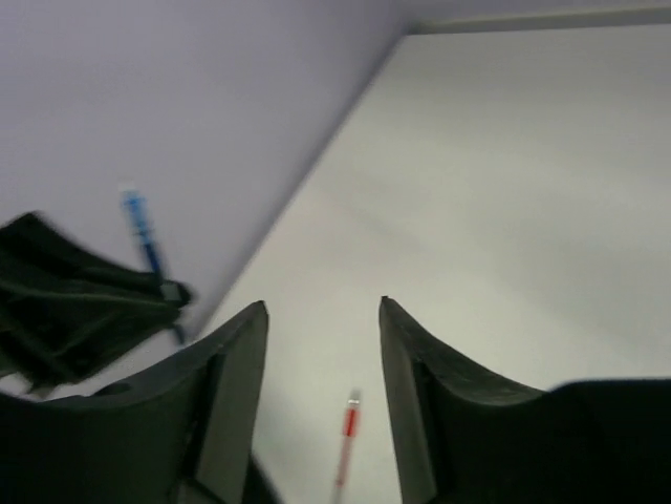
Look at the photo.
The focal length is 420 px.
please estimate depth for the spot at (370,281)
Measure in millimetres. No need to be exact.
552mm

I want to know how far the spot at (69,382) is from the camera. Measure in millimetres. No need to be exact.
244mm

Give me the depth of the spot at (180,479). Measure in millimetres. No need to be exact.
69mm

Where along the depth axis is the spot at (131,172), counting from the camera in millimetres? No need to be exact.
615mm

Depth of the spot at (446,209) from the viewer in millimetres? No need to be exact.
526mm

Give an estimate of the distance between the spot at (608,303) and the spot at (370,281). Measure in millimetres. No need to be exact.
272mm

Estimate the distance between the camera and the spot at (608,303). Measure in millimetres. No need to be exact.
365mm

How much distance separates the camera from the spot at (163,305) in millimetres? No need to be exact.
239mm

